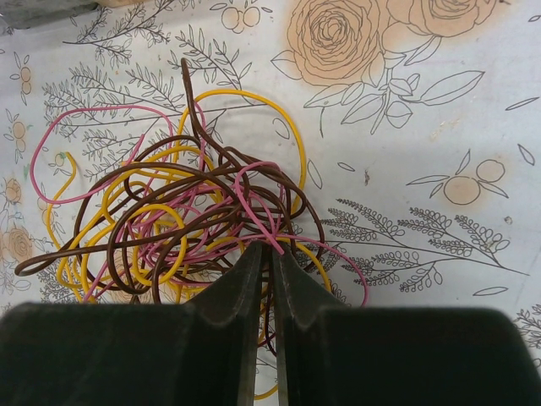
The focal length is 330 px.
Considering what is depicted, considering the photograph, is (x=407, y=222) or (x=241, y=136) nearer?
(x=407, y=222)

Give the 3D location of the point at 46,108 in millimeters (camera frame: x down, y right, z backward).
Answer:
(-61, -139, -204)

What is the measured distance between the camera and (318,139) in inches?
5.43

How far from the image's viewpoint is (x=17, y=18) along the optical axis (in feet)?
0.619

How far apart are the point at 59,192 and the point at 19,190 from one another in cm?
4.3

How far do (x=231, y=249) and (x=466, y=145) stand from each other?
9.8 cm

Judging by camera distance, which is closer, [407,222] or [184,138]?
[407,222]

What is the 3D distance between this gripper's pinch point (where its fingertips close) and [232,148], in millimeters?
48

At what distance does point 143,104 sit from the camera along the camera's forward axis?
0.566 ft

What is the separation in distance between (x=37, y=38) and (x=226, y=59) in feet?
0.442

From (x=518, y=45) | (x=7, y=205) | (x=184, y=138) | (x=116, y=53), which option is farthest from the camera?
(x=7, y=205)

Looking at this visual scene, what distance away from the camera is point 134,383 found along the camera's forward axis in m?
0.033

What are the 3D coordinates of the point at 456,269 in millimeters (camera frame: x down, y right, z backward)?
(24, 70, -124)

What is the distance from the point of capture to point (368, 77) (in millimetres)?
127

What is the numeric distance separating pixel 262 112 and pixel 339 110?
3.4 cm

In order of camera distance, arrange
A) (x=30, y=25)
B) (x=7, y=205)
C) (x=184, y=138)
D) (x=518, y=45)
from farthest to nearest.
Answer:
(x=7, y=205)
(x=30, y=25)
(x=184, y=138)
(x=518, y=45)

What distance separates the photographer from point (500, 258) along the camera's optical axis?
0.117 metres

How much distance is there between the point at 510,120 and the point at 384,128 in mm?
41

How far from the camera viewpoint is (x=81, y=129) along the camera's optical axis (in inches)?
7.64

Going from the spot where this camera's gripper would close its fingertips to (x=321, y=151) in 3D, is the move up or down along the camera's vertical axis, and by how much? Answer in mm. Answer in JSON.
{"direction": "up", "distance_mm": 42}

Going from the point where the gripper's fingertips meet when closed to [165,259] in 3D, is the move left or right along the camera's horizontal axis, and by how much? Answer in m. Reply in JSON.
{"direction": "left", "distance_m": 0.041}

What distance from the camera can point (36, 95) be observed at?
0.206 metres

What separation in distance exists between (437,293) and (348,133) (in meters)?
0.071

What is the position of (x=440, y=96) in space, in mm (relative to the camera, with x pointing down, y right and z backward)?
(-40, 61, -118)

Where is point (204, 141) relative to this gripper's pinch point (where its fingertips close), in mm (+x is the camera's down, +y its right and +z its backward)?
(-49, -29, -4)

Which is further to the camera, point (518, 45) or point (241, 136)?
point (241, 136)

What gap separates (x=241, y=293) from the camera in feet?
0.291
